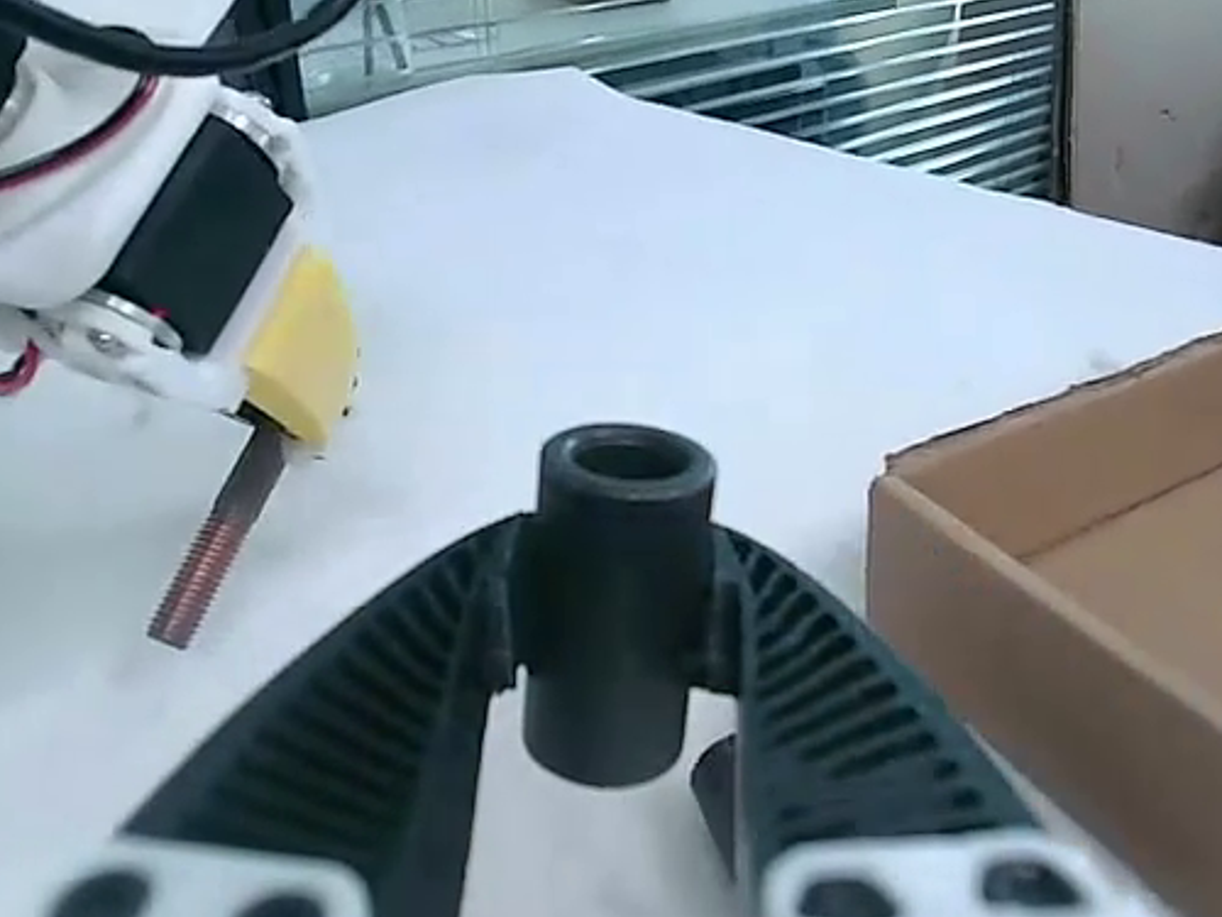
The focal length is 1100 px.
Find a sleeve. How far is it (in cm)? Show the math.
Pixel: (621, 592)
Edge pixels: (590, 786), (629, 426)
Apparent size = √((629 − 590)² + (786 − 426)²) = 362 px
True size ≈ 4.1 cm
Depth = focal length × true size / apparent size = 1100 × 4.1 / 362 = 12.5 cm
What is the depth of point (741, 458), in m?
0.288
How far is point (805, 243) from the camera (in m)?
0.415
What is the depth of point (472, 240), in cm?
42.1
